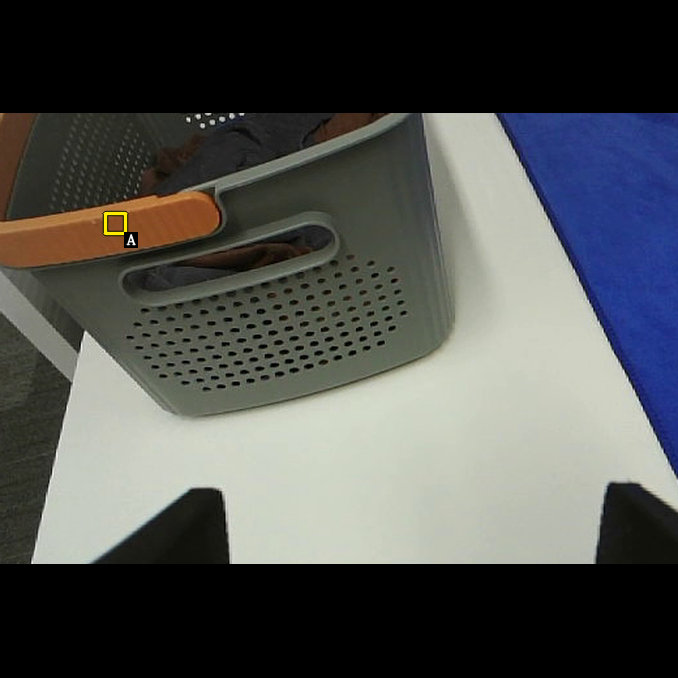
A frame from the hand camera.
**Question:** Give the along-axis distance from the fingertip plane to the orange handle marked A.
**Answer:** 218 millimetres.

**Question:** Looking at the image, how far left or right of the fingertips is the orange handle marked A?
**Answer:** Left 140 millimetres.

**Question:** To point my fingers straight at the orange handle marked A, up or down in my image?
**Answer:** Up.

